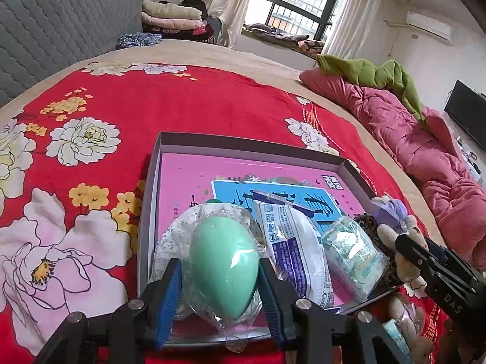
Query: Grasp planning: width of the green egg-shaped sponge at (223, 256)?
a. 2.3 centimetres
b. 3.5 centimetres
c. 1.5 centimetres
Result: b.
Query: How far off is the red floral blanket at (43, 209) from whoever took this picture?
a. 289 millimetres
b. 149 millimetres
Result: b.
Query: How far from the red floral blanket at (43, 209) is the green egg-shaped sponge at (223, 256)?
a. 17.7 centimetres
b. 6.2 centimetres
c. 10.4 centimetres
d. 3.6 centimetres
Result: a.
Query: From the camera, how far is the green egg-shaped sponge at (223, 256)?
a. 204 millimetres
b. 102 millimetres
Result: b.
